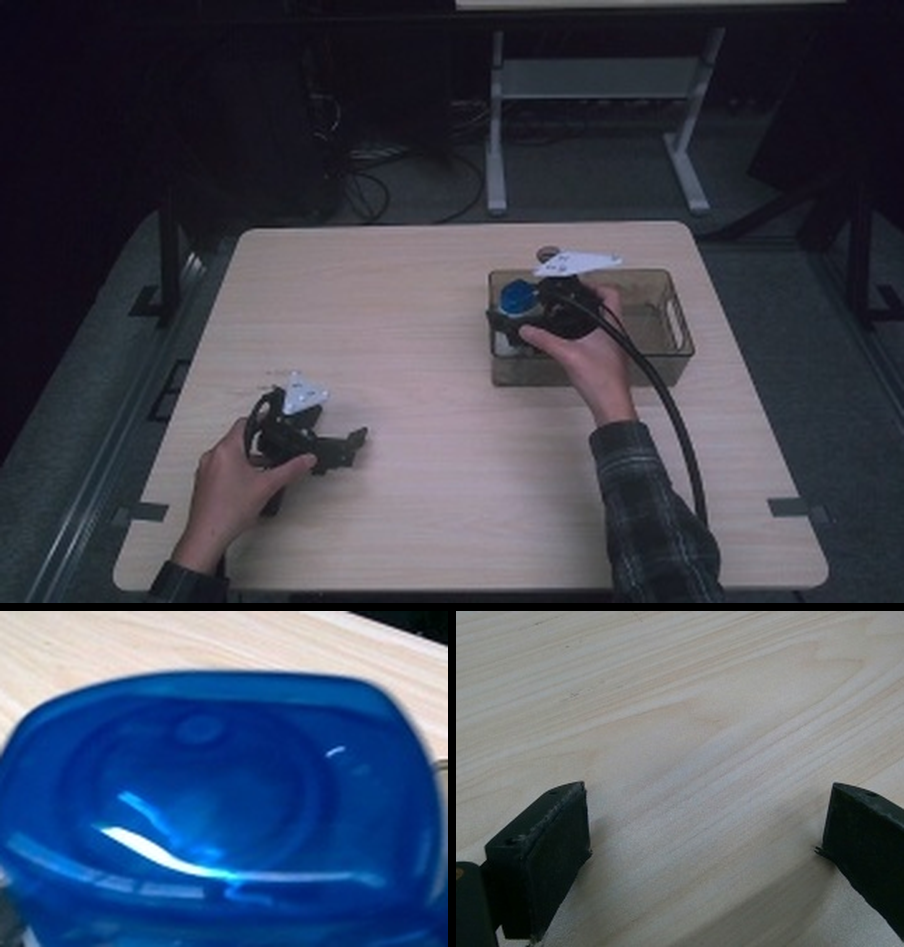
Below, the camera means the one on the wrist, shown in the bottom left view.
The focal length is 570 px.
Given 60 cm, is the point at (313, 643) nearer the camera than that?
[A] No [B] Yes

B

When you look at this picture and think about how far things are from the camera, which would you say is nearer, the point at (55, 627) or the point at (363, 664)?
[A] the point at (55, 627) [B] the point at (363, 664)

B

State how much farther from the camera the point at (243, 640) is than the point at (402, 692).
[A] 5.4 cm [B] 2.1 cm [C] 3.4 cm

A

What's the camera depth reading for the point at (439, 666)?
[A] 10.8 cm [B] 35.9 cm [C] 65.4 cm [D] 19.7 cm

B

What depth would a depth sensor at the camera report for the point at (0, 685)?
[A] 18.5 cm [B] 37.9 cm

B

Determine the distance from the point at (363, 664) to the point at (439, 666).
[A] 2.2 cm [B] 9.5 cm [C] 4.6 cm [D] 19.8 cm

C

